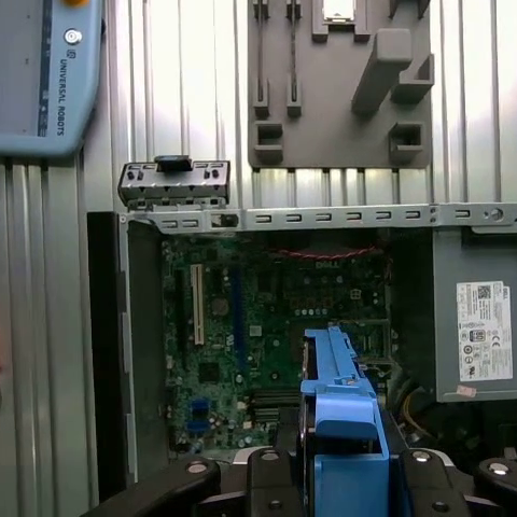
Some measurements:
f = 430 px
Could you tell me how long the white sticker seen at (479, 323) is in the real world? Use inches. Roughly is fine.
3 inches

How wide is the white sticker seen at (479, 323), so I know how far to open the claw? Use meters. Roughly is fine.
0.04 meters

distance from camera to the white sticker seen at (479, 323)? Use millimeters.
332 millimeters

